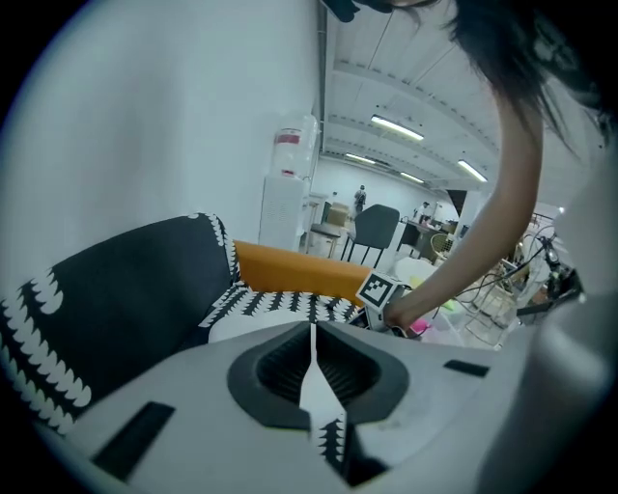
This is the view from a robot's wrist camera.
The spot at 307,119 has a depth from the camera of 83.4 cm.
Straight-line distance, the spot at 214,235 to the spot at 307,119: 99.1 cm.
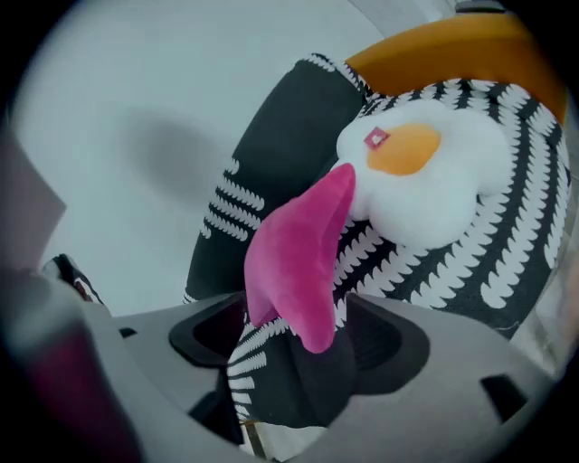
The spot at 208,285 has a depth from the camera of 56.8 cm.
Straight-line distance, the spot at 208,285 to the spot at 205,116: 69.8 cm.
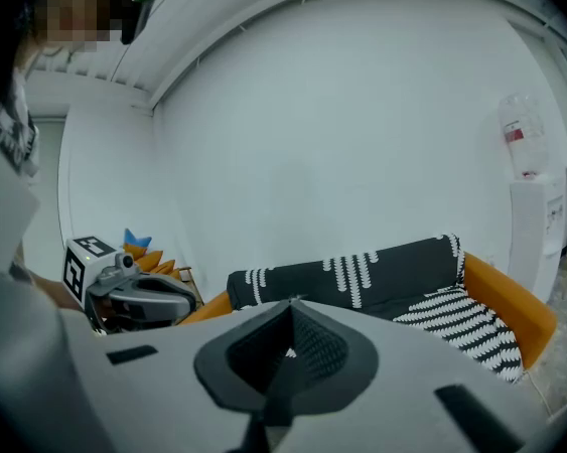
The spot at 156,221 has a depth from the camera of 123.9 cm.
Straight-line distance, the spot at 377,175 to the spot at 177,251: 177.2 cm.
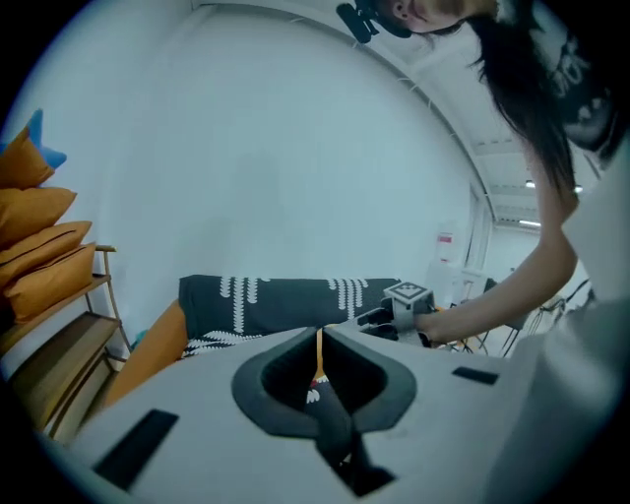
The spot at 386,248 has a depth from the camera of 111.2 cm.
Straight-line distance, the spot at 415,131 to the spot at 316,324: 192.4 cm.
